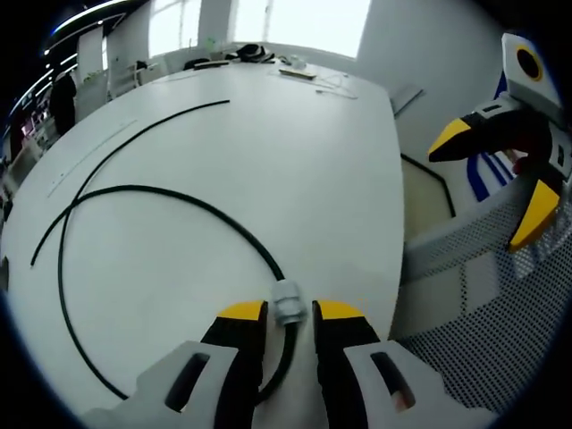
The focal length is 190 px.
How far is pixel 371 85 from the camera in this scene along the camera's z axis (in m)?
1.04

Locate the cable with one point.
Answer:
(181,196)

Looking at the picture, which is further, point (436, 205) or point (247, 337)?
point (436, 205)

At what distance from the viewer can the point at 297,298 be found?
12.4cm

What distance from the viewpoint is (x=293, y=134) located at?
289mm

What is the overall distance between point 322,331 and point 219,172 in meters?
0.20

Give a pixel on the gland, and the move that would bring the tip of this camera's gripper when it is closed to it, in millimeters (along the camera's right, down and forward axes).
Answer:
(286, 299), offset (-6, -1, 5)

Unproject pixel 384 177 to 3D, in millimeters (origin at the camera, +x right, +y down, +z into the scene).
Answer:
(143, -58, 255)

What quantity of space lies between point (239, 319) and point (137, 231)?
14.8 cm

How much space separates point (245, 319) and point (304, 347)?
2.49 inches

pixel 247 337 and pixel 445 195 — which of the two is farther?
pixel 445 195

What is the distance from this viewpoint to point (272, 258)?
0.481 feet

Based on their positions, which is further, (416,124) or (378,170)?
(416,124)

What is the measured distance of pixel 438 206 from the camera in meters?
1.51

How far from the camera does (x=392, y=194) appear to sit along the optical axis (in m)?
0.23

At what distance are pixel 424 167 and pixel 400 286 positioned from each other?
7.731 feet

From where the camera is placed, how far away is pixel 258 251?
151 millimetres

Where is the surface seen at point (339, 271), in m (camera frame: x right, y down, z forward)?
(0.043, 0.048, 0.154)

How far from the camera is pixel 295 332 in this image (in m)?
0.12
